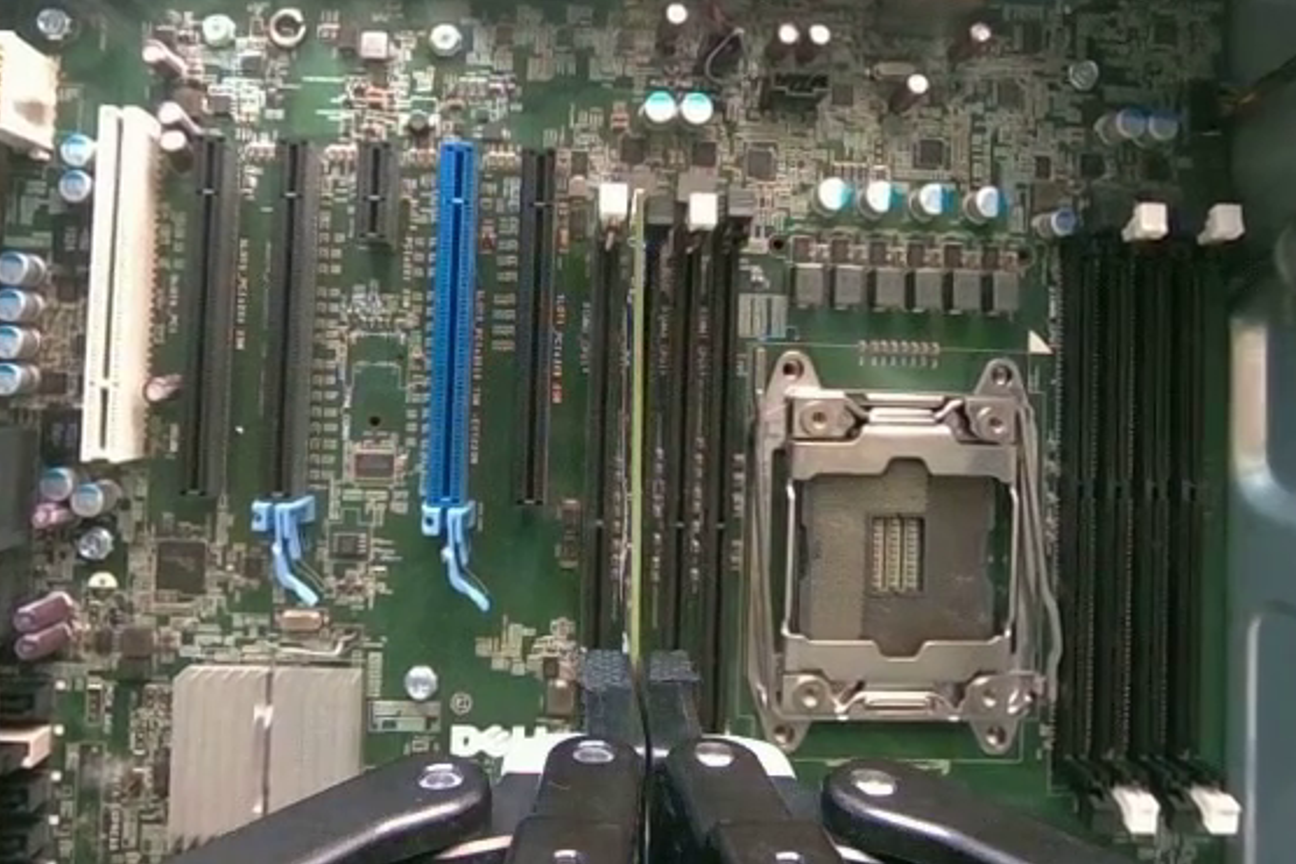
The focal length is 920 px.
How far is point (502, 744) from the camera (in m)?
0.234
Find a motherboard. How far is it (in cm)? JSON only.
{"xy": [462, 341], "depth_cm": 23.1}
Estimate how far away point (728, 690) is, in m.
0.235
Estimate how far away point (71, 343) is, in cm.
23.2
